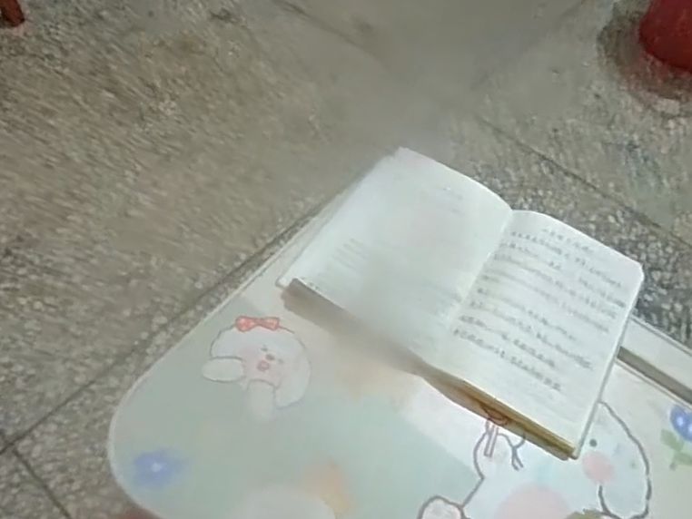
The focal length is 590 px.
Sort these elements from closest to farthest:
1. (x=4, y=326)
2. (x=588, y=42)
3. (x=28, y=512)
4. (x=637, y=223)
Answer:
(x=28, y=512), (x=4, y=326), (x=637, y=223), (x=588, y=42)

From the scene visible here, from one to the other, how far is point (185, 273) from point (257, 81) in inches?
16.03

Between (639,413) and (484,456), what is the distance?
142 mm

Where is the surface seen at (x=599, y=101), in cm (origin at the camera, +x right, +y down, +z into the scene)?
(44.9, -28.0, 104.5)

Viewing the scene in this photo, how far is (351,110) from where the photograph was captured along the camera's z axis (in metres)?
1.011

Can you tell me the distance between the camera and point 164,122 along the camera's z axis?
0.980 metres

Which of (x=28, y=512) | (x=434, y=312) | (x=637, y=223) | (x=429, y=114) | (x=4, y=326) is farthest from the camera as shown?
(x=429, y=114)

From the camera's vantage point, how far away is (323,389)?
48.2cm

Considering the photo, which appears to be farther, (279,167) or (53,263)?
(279,167)

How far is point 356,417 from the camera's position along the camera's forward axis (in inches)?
18.28

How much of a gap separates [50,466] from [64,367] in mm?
124

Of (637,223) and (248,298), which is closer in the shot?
(248,298)

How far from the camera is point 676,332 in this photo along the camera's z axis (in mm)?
802

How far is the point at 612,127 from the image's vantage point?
1.016 metres

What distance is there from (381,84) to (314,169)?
8.86 inches

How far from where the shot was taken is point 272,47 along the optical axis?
43.04 inches

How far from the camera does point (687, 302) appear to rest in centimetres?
84.0

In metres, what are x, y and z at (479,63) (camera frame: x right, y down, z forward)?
(0.243, -0.359, 1.079)

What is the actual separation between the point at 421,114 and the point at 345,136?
0.140 meters

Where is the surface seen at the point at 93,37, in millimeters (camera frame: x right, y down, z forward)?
(-463, -406, 1082)

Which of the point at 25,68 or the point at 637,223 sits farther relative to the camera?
the point at 25,68

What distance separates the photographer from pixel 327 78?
3.449 ft

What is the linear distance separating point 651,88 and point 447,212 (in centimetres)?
71.8
